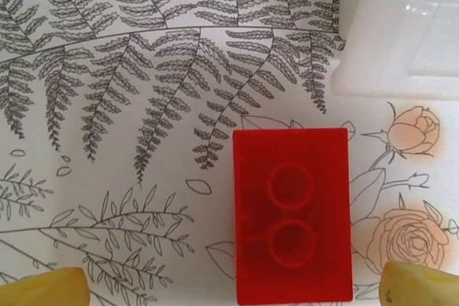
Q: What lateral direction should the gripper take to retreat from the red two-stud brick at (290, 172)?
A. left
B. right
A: A.
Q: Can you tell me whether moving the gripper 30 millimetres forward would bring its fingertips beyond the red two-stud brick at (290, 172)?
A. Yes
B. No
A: A.
